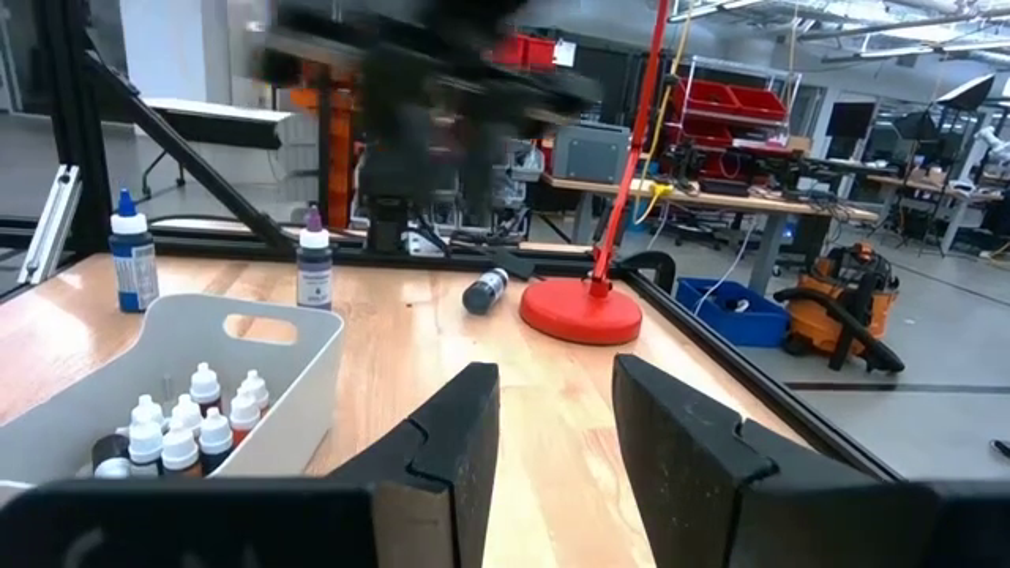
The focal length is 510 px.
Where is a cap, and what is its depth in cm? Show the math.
Location: (205, 387)
Edges: (205, 363), (205, 403)
Size in pixels = 403 - 363 = 40 px
True size: about 2.6 cm
Depth = focal length * true size / size in pixels = 510 * 2.6 / 40 = 33.1 cm
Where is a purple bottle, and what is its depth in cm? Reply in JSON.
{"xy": [313, 237], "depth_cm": 49.8}
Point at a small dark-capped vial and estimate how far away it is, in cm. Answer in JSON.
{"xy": [485, 291], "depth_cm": 59.3}
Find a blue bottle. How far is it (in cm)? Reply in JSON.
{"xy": [131, 242], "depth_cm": 47.5}
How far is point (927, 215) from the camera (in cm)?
513.2
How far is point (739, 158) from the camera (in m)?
3.75
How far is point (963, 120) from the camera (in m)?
4.51
